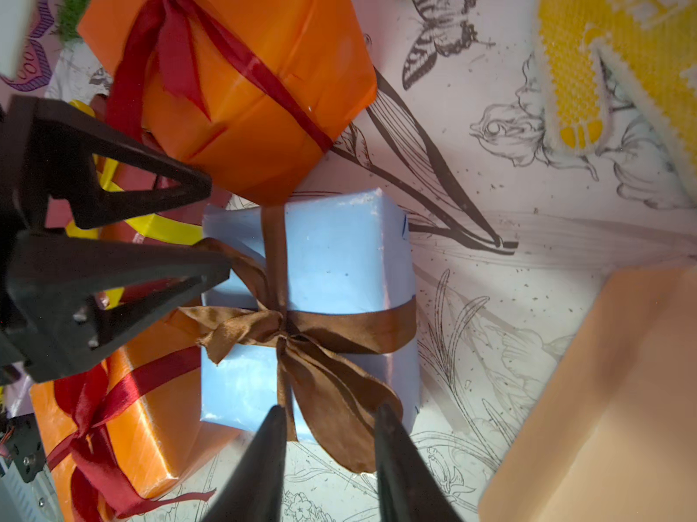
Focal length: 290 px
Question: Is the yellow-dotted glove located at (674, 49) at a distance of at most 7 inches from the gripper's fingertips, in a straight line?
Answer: No

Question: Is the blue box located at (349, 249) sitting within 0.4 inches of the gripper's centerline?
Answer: No

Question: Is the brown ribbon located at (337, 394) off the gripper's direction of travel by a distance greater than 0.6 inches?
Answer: Yes

